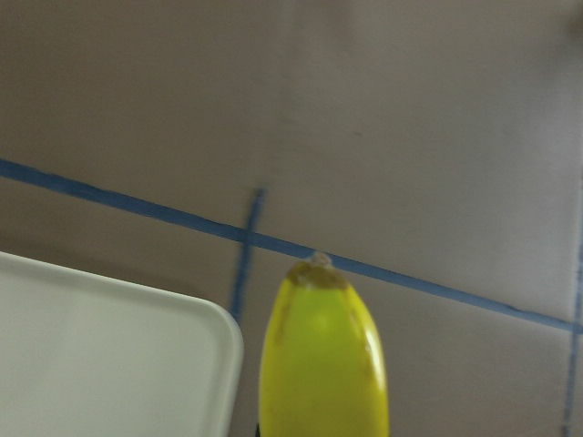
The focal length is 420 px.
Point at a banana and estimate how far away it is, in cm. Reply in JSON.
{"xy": [322, 377], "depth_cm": 10.6}
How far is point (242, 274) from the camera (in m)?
0.309
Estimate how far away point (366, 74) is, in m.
0.363
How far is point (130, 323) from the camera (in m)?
0.274
